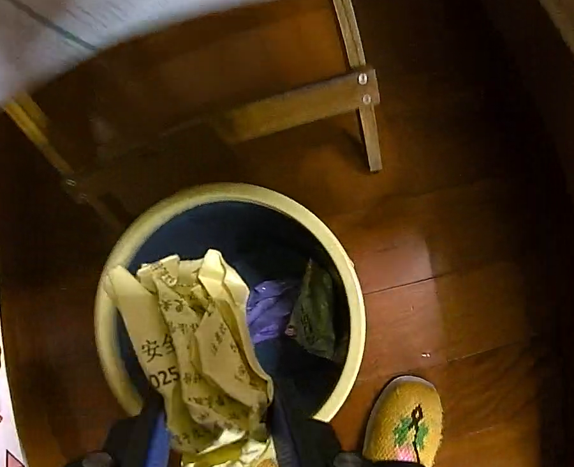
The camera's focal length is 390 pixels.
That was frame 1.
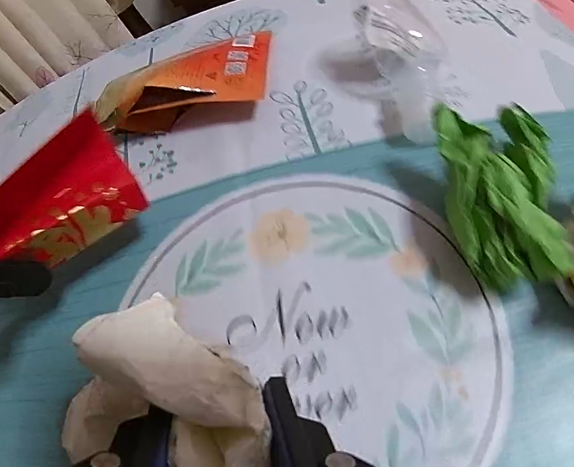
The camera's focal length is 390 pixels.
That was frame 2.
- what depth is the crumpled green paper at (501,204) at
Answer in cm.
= 14.1
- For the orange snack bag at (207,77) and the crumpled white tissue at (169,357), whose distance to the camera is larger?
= orange snack bag
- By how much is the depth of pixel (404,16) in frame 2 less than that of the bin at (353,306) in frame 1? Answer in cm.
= 7.6
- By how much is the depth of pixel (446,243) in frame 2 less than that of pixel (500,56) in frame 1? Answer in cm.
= 35.3
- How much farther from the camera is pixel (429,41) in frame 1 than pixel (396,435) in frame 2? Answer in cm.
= 41.9
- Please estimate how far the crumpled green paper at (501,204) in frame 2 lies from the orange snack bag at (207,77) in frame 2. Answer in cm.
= 18.8
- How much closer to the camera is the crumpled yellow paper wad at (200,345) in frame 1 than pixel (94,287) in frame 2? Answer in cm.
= 10.1
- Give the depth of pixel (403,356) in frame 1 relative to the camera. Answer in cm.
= 50.0
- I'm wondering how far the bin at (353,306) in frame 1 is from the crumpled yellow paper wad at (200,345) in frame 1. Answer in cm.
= 19.8
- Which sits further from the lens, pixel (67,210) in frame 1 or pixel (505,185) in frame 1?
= pixel (67,210) in frame 1
